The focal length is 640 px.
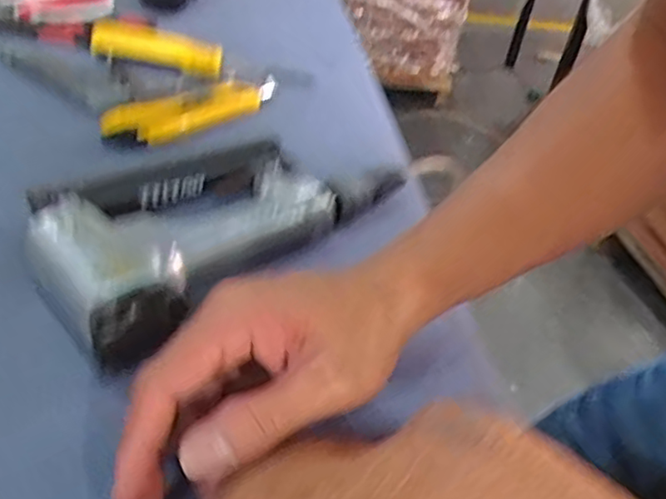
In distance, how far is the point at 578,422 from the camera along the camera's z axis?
0.544 meters

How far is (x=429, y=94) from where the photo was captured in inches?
88.81

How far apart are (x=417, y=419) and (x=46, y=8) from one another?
23.74 inches

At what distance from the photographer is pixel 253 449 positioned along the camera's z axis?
23.6cm

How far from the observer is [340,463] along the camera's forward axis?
0.230 metres

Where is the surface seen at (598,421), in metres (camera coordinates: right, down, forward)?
(0.221, 0.143, 0.529)

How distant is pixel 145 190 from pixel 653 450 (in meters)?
0.413

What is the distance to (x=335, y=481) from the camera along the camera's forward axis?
0.221 m

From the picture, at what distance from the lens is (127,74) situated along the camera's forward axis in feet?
1.768

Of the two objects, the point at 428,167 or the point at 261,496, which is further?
the point at 428,167

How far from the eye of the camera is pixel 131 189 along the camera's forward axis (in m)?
0.399

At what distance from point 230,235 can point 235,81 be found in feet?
0.759

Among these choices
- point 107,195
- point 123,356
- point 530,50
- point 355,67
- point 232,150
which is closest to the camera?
point 123,356

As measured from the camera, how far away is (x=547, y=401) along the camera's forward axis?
1325 millimetres

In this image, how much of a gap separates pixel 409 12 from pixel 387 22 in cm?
7.5

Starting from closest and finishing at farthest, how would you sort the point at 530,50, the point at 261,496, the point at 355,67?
the point at 261,496 → the point at 355,67 → the point at 530,50

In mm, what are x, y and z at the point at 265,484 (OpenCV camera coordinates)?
(-24, 84, 226)

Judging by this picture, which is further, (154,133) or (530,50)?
(530,50)

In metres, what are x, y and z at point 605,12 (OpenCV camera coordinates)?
(0.795, -0.690, 1.856)

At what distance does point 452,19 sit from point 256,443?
202.8 cm

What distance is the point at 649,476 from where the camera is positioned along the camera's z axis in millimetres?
468

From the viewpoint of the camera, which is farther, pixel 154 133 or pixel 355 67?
pixel 355 67
